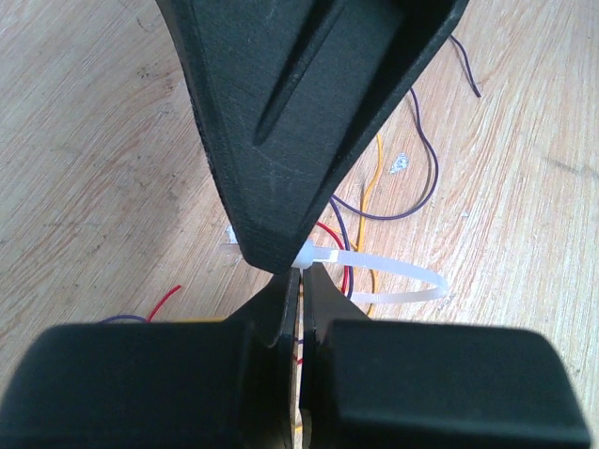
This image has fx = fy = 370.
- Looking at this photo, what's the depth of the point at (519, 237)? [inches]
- It's 9.1 in away.
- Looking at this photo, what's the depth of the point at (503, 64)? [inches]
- It's 10.9 in away.
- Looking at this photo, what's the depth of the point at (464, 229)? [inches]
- It's 9.1 in away.
